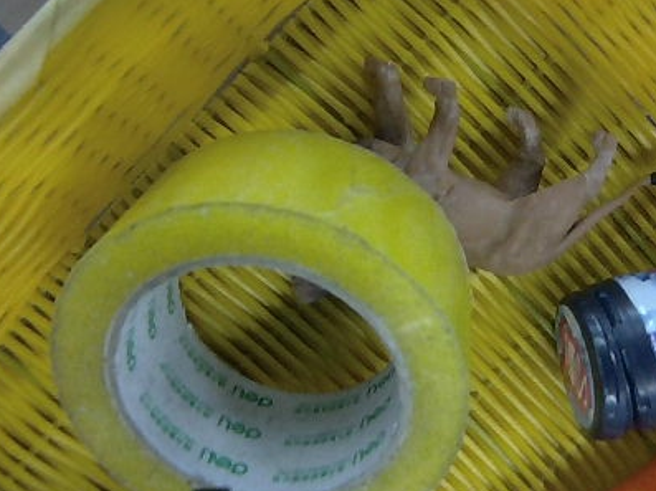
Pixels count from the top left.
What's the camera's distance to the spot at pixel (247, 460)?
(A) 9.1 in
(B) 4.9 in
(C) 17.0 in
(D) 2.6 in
A

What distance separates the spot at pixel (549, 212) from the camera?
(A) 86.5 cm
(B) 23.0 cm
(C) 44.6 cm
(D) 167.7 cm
B

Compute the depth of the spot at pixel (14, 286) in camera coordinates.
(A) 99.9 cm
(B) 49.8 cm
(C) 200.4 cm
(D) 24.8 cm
D

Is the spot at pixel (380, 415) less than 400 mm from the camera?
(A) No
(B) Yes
B

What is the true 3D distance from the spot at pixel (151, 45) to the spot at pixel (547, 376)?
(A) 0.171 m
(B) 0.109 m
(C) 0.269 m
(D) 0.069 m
A

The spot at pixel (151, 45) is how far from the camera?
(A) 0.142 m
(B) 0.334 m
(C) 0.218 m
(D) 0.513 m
C

